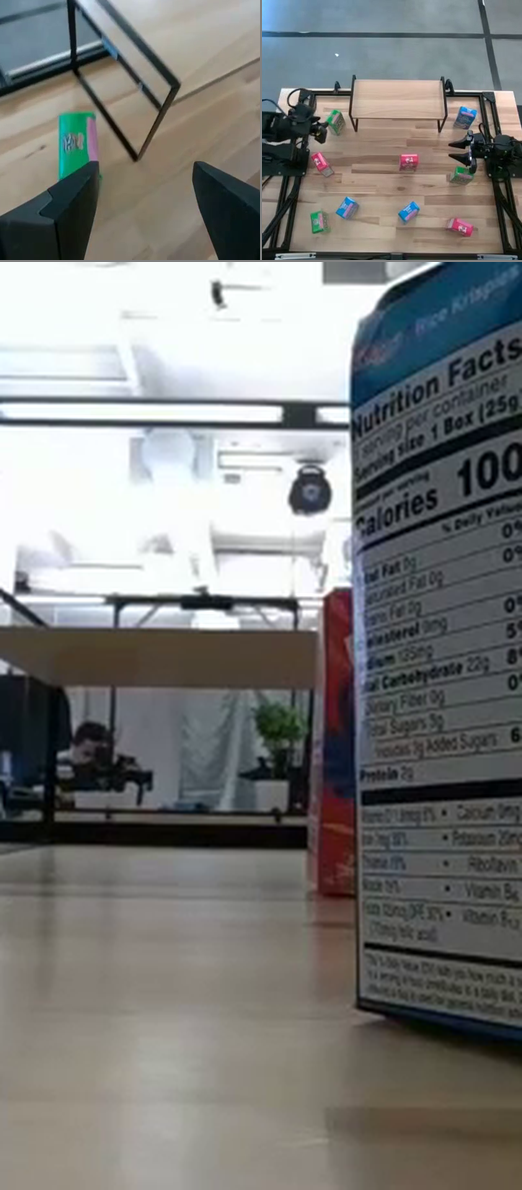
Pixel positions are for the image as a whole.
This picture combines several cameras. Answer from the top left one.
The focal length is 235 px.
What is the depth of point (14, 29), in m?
1.620
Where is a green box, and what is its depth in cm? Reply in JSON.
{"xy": [76, 145], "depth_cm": 21.8}
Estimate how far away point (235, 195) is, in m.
0.072
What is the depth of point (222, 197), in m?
0.080
